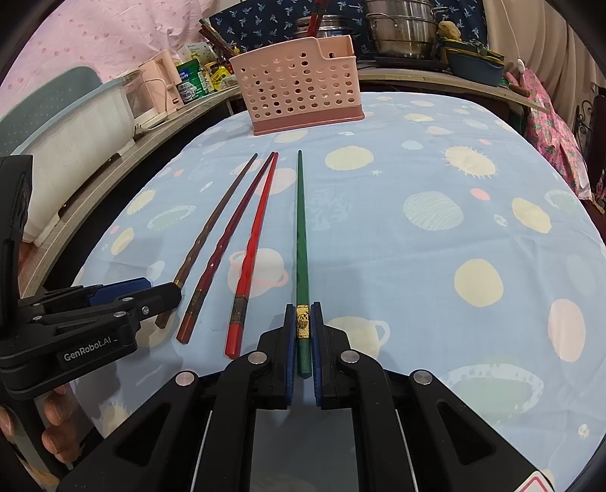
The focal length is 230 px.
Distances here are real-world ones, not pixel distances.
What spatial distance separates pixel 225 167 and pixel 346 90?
214 millimetres

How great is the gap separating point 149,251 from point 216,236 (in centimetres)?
9.0

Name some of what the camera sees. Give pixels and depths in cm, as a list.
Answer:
- pink basket (299, 95): 29.6 cm

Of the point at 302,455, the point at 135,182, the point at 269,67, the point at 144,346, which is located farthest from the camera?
the point at 135,182

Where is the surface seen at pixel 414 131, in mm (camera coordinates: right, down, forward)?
(147, -164, 258)

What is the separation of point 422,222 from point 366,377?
0.131 m

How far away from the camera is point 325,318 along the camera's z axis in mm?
128

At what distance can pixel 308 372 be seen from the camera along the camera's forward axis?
0.345 ft

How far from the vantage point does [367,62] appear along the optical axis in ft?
2.638

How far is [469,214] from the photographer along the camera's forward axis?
0.494ft

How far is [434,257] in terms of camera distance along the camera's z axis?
13.5 centimetres

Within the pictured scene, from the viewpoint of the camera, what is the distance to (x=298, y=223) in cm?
17.9

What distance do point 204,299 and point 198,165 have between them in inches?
10.38

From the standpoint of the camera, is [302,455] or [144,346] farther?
[144,346]

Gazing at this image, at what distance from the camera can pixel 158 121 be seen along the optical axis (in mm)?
495

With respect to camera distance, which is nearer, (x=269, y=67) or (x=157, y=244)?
(x=157, y=244)

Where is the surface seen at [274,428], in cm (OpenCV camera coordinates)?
(-1.5, 8.6, 9.2)

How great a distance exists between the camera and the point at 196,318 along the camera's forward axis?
14.4 cm
